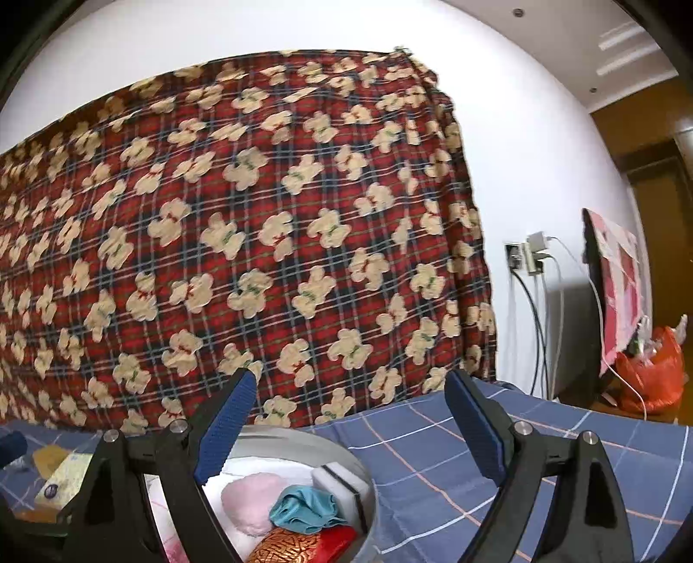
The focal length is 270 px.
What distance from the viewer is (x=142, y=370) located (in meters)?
0.324

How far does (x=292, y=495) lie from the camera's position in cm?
16.8

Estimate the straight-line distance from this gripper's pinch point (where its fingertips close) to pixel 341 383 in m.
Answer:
0.338

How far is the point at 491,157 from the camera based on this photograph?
0.621 metres

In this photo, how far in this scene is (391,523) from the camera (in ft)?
0.572

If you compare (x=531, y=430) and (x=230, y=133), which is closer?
(x=531, y=430)

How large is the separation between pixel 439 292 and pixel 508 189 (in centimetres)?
43.7

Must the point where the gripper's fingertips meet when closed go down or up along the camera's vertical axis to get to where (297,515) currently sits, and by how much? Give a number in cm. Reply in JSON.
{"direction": "down", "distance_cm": 13.0}

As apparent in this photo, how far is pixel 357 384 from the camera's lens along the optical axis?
0.455 metres

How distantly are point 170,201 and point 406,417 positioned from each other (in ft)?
1.737

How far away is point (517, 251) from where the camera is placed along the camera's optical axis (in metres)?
0.621

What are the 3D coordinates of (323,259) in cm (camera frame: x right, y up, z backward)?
(-4.4, 6.6, -44.8)

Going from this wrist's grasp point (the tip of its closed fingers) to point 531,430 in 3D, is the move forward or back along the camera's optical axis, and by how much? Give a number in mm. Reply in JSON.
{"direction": "back", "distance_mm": 65}

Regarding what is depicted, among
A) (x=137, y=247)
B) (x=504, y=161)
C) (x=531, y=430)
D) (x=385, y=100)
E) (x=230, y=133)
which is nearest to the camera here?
(x=531, y=430)

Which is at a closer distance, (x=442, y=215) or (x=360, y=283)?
(x=360, y=283)

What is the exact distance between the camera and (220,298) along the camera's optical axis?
37.9 cm

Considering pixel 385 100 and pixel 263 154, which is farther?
pixel 385 100

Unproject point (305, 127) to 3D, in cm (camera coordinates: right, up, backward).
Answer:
(-8.4, 32.7, -42.8)

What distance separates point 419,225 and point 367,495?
1.574ft

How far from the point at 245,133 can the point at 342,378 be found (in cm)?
46.9

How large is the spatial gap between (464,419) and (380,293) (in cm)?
37.9

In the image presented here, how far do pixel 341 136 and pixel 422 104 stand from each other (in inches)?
10.34

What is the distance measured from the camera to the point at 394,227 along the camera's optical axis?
1.535ft

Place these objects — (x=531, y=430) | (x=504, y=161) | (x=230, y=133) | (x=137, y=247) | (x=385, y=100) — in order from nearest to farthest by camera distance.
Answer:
(x=531, y=430) → (x=137, y=247) → (x=230, y=133) → (x=385, y=100) → (x=504, y=161)

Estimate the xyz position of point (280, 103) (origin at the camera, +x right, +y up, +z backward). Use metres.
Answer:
(-0.139, 0.388, -0.413)

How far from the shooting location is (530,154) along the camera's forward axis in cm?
68.0

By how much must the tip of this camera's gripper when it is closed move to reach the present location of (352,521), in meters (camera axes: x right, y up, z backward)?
(0.001, -0.130, -0.017)
